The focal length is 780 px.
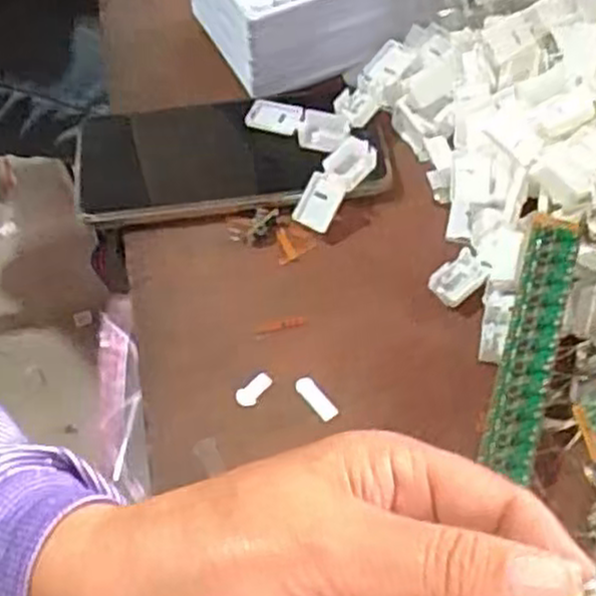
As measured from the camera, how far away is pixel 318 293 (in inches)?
15.24

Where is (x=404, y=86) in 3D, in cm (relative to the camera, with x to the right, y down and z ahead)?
(6.0, -11.9, 43.3)

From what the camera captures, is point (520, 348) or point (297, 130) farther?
point (297, 130)

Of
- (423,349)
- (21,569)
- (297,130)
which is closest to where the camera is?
(21,569)

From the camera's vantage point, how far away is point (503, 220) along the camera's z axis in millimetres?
378

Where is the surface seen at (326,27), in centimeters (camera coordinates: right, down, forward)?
(1.6, -15.4, 43.7)

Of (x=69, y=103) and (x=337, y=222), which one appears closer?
(x=337, y=222)

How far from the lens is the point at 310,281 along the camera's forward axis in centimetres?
39.0

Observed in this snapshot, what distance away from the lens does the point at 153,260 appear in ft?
1.32

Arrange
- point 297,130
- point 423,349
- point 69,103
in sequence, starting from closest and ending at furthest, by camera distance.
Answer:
1. point 423,349
2. point 297,130
3. point 69,103

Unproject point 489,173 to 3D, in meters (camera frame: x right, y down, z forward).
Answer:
(0.097, -0.064, 0.391)

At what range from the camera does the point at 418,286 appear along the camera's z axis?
0.39 meters

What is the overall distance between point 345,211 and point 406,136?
68mm

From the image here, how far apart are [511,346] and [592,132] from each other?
0.394 feet

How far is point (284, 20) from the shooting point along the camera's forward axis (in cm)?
42.0

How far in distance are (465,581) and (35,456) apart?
151 mm

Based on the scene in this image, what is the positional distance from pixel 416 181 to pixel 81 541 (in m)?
0.27

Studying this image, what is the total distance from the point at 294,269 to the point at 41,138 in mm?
503

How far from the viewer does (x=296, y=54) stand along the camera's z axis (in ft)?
1.47

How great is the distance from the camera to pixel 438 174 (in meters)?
0.42

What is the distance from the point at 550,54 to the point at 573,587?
0.32 m

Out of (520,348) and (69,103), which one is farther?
(69,103)

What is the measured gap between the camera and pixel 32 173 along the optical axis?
1442 mm
